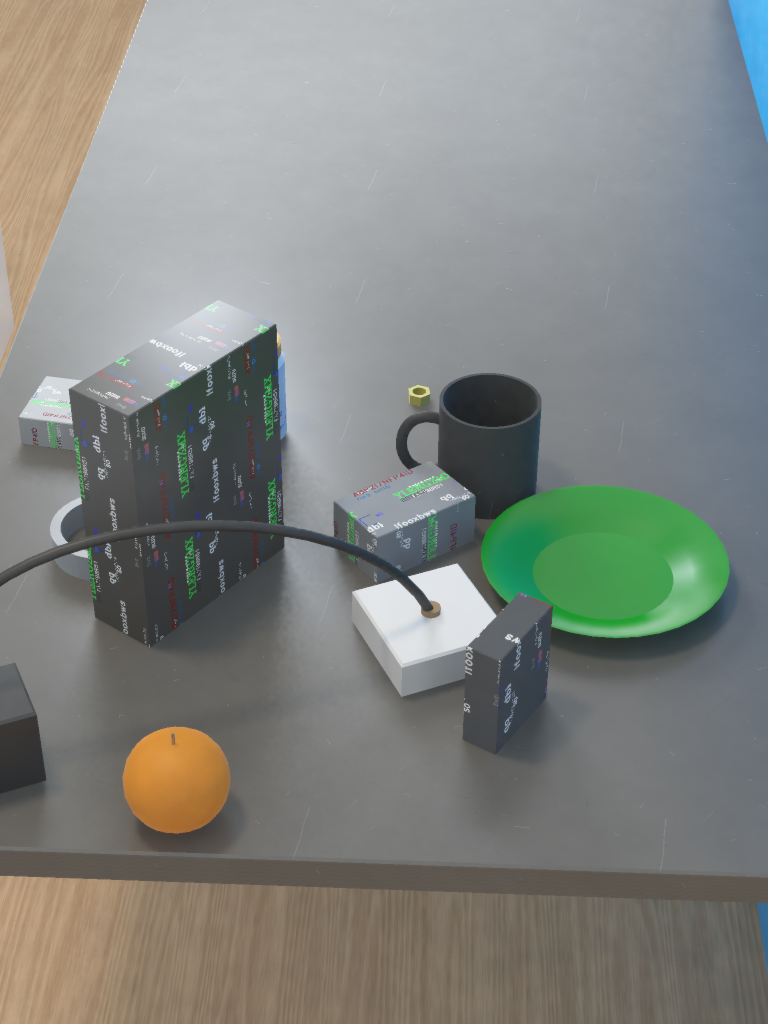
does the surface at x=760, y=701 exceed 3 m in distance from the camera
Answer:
No.
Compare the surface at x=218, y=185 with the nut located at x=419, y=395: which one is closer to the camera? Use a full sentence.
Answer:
Out of the surface at x=218, y=185 and the nut located at x=419, y=395, closest to the camera is the nut located at x=419, y=395.
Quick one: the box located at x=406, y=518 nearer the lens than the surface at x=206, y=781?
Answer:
No.
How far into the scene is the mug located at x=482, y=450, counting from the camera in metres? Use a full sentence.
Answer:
From the viewpoint of this photo, the mug located at x=482, y=450 is 1.56 m away.
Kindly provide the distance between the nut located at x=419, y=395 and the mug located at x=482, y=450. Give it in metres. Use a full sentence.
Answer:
Taking depth into account, the nut located at x=419, y=395 and the mug located at x=482, y=450 are 0.20 m apart.
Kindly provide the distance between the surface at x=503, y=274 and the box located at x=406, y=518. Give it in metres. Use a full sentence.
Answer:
The vector from the surface at x=503, y=274 to the box located at x=406, y=518 has a length of 0.50 m.
